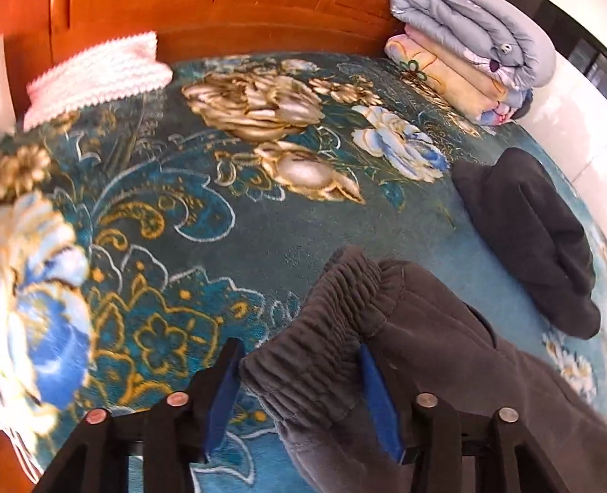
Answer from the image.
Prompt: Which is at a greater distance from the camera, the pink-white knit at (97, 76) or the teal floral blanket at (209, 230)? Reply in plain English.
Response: Measured from the camera, the farther of the pink-white knit at (97, 76) and the teal floral blanket at (209, 230) is the pink-white knit.

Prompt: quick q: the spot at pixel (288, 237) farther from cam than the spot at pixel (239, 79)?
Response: No.

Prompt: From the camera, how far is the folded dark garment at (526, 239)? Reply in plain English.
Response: The folded dark garment at (526, 239) is at a depth of 28.2 centimetres.

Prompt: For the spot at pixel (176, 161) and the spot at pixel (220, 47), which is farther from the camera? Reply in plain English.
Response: Seen from the camera, of the spot at pixel (176, 161) and the spot at pixel (220, 47) the further one is the spot at pixel (220, 47).

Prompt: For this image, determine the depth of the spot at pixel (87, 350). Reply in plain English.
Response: The depth of the spot at pixel (87, 350) is 13.9 centimetres.

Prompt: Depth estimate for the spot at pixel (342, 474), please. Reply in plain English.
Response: The spot at pixel (342, 474) lies at roughly 9.9 centimetres from the camera.

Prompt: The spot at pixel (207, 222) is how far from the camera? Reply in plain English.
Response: The camera is separated from the spot at pixel (207, 222) by 23.4 centimetres.

